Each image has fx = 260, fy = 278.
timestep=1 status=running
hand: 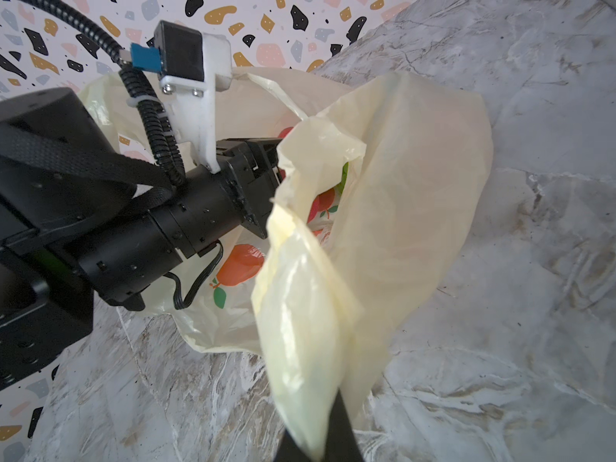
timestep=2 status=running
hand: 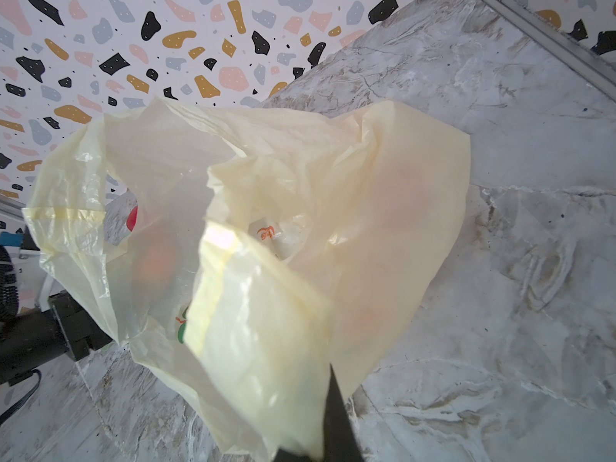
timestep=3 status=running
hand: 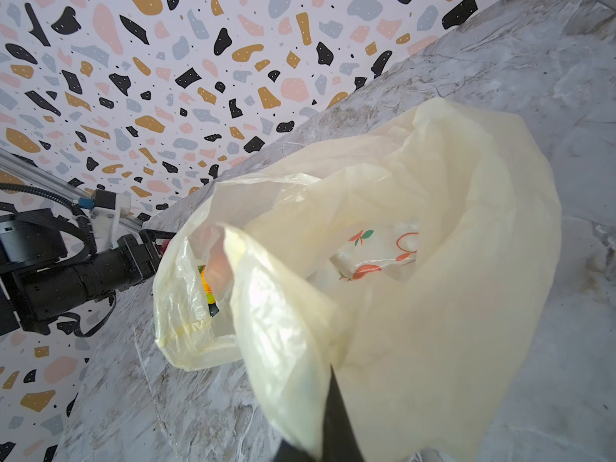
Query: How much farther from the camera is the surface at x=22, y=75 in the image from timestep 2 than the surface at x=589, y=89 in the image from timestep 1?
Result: 25.4 cm
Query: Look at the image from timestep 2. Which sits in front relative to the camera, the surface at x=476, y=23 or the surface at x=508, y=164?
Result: The surface at x=508, y=164
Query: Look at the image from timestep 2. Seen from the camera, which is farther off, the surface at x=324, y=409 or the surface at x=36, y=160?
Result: The surface at x=36, y=160
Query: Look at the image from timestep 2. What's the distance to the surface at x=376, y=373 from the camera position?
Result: 26.0 cm
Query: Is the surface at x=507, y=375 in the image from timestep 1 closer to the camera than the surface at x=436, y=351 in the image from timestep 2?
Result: Yes
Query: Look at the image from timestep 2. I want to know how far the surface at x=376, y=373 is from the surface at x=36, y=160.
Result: 87.2 cm
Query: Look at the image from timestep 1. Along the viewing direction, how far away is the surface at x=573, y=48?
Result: 28.3 cm
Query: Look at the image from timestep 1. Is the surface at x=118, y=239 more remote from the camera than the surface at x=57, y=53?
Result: No
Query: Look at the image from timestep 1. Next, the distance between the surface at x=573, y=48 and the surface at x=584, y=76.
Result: 4.6 cm
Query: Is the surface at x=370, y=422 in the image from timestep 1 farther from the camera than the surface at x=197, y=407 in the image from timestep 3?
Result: No
